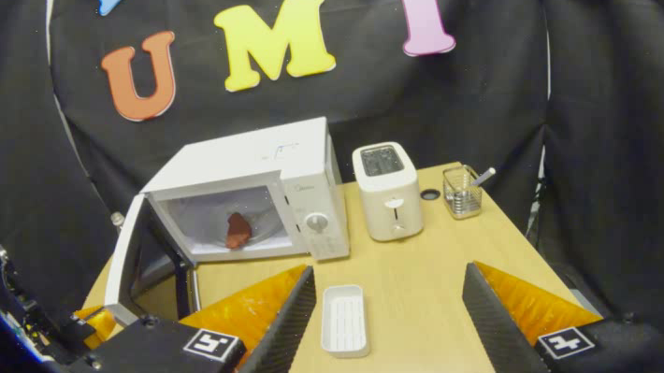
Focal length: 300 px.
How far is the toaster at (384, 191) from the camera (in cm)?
63.1
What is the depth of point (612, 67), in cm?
66.4
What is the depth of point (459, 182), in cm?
73.4
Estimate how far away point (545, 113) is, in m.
1.03
